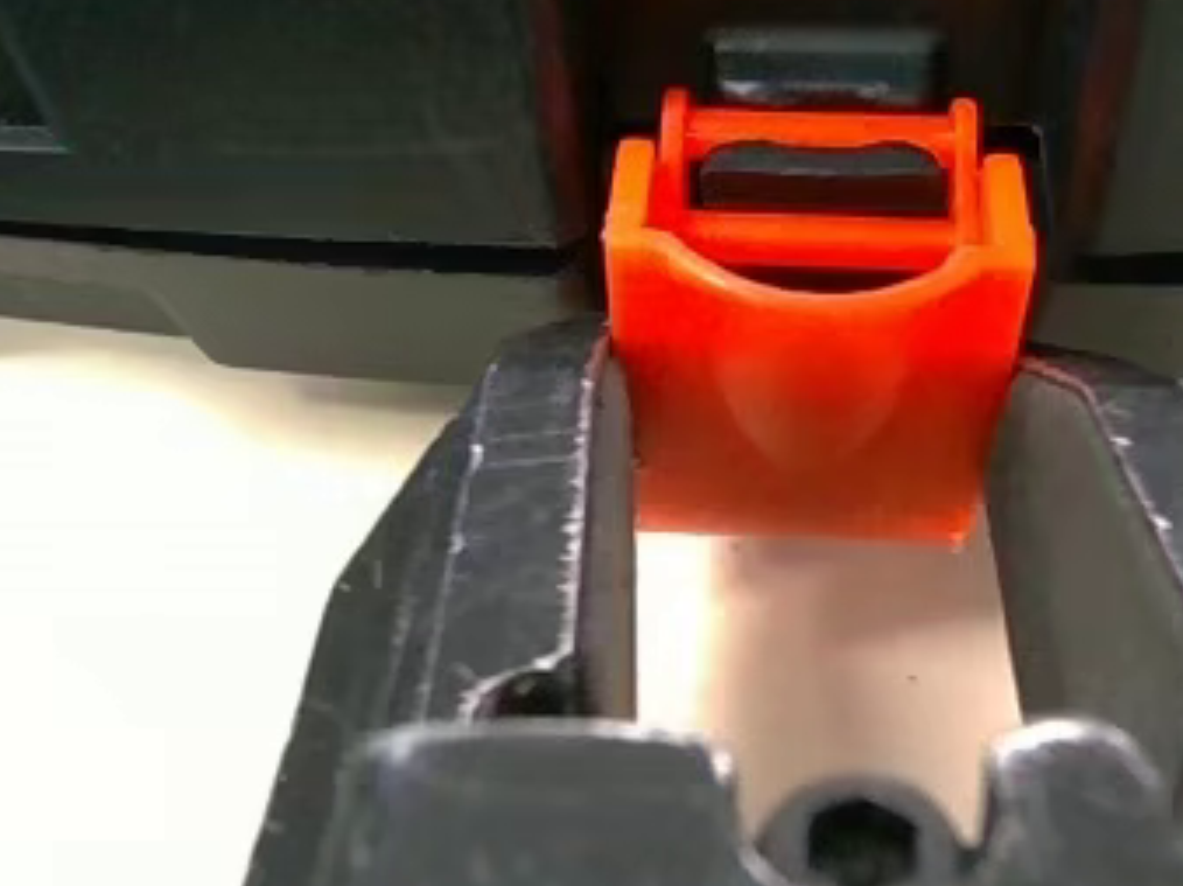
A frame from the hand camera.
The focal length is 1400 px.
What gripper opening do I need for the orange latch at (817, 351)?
~2.7 cm
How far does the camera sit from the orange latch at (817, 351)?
~8.9 cm
